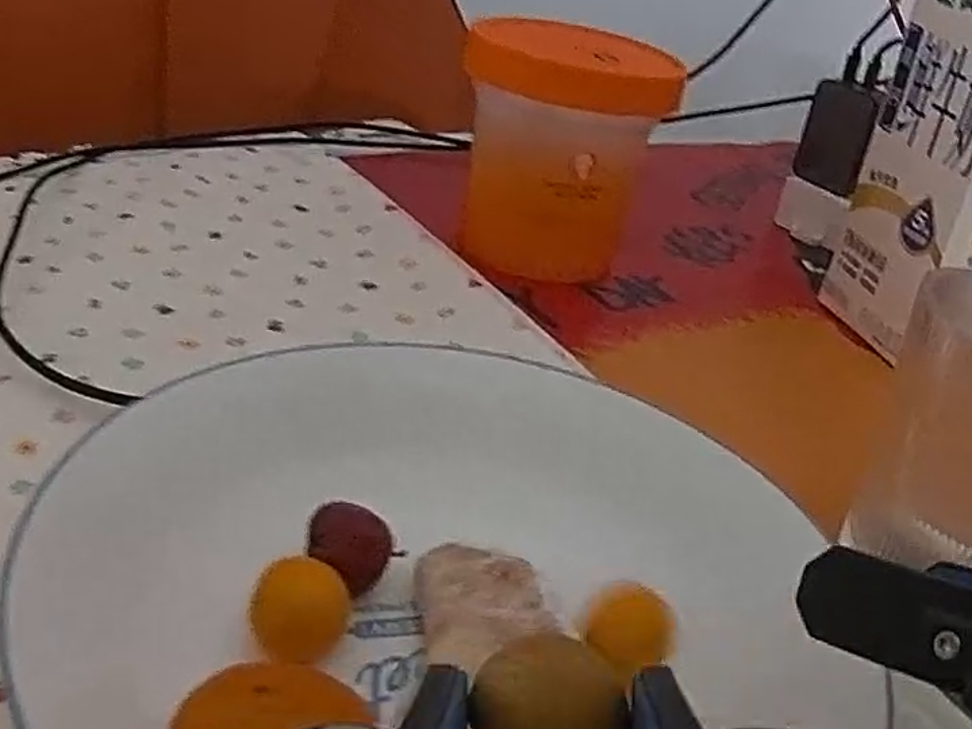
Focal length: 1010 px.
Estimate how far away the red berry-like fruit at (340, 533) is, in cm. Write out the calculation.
Physical size ~ 2.3 cm
Opposite edges: (316, 510), (382, 572)
Size in pixels = sqrt((382 - 316)**2 + (572 - 510)**2) = 91 px
Distance from the camera = focal length * physical size / size in pixels = 1010 * 2.3 / 91 = 25.5 cm
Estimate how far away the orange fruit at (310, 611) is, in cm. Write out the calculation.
Physical size ~ 2.3 cm
Opposite edges: (251, 597), (347, 621)
Size in pixels = sqrt((347 - 251)**2 + (621 - 597)**2) = 99 px
Distance from the camera = focal length * physical size / size in pixels = 1010 * 2.3 / 99 = 23.5 cm
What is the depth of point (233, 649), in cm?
23.3
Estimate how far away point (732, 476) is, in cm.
28.8
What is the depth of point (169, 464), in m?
0.25
